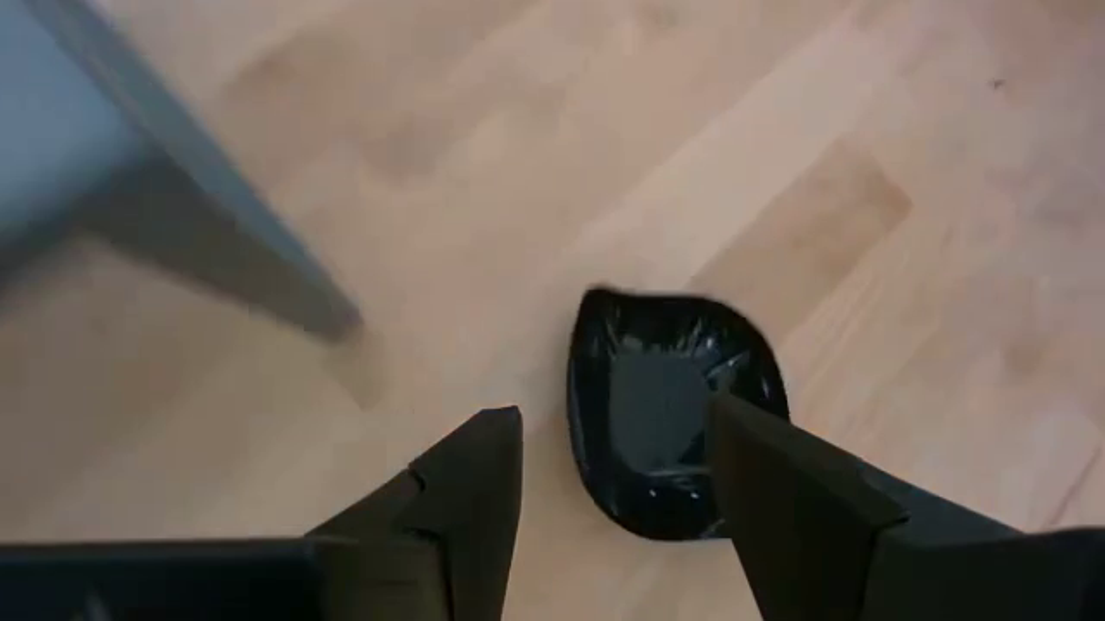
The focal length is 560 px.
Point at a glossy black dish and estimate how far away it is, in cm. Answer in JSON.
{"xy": [672, 409], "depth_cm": 20.7}
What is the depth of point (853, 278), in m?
0.256
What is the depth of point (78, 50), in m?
0.217
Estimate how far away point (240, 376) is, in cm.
20.5
